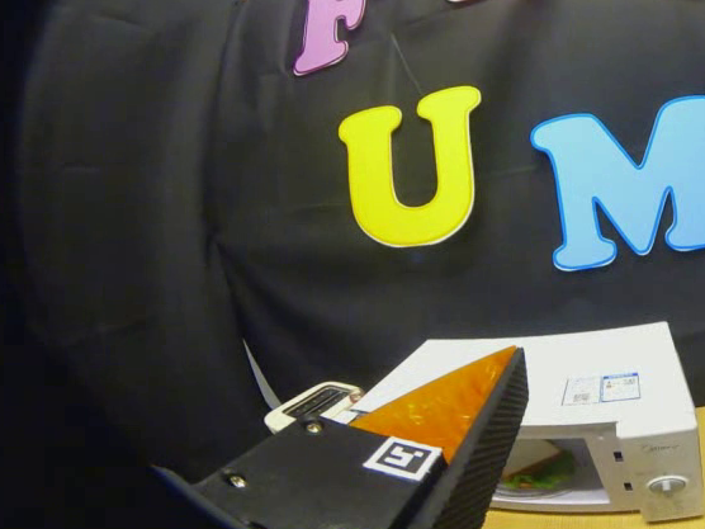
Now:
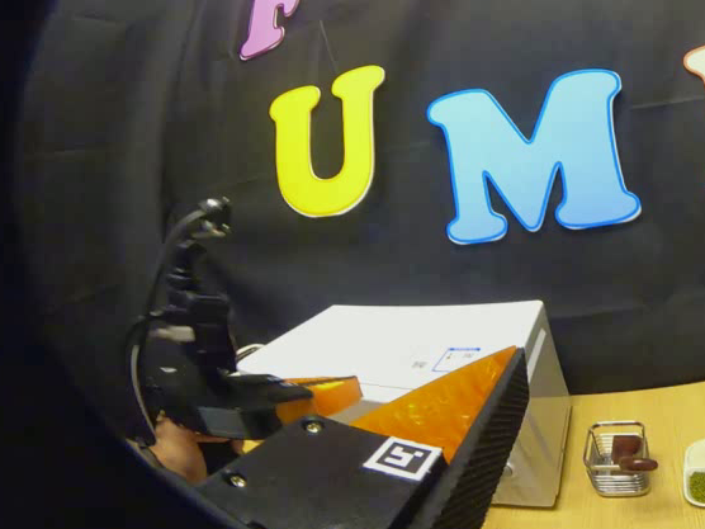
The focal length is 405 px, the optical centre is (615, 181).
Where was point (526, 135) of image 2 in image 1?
[636, 160]
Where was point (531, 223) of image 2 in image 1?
[641, 247]
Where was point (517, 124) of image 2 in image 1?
[627, 150]
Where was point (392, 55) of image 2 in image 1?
[485, 75]
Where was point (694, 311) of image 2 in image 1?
out of view
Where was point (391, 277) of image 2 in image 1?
[490, 306]
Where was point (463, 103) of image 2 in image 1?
[569, 127]
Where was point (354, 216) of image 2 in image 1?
[448, 245]
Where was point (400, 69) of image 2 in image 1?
[495, 90]
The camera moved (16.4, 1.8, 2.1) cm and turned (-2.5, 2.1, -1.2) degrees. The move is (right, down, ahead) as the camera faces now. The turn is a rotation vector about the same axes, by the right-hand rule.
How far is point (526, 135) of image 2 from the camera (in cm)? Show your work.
In image 1: (636, 160)
Lens distortion: too large to triangulate
Depth ≈ 67.5 cm
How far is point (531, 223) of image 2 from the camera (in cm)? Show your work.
In image 1: (641, 247)
Lens distortion: too large to triangulate
Depth ≈ 67.6 cm
